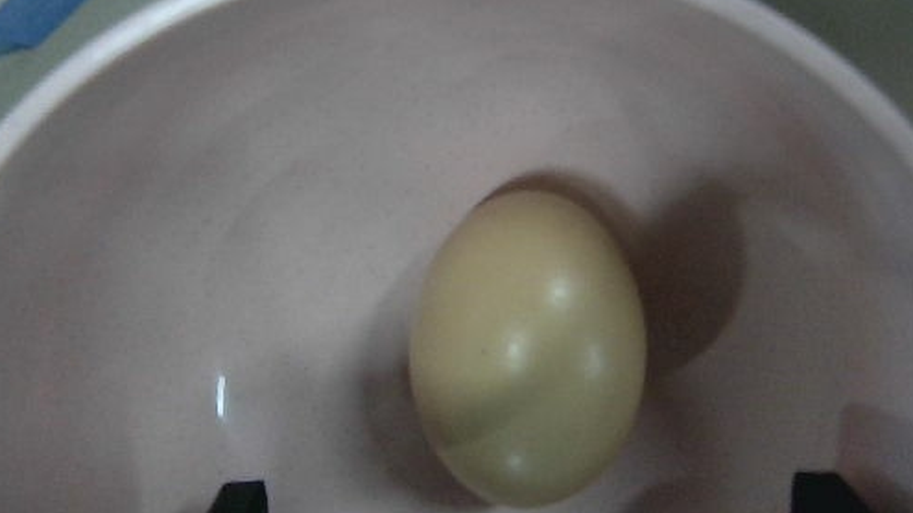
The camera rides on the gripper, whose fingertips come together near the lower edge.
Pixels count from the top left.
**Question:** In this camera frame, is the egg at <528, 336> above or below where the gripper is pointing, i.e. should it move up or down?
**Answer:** up

